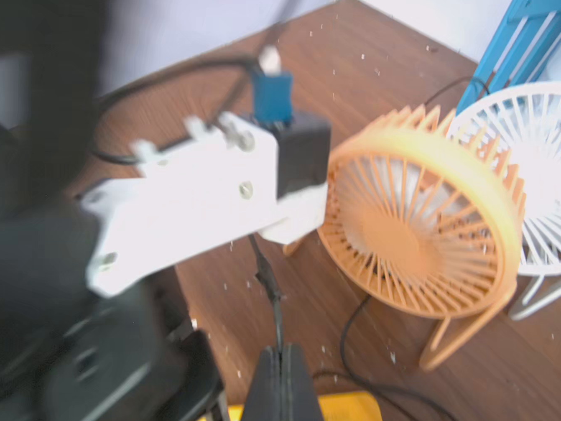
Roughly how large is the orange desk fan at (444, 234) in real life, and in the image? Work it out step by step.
Actual size ≈ 12.5 cm
Endpoints: (360, 132), (504, 306)
Size in pixels = √((504 - 360)² + (306 - 132)²) = 226 px
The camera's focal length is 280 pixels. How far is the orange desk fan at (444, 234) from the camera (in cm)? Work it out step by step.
Distance from the camera = focal length · actual size / size in pixels = 280 · 12.5 / 226 = 15.5 cm
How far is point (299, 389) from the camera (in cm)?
7.1
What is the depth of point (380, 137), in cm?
16.0
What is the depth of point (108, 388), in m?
0.062
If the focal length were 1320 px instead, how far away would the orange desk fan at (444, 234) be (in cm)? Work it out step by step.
Distance from the camera = focal length · actual size / size in pixels = 1320 · 12.5 / 226 = 73.0 cm
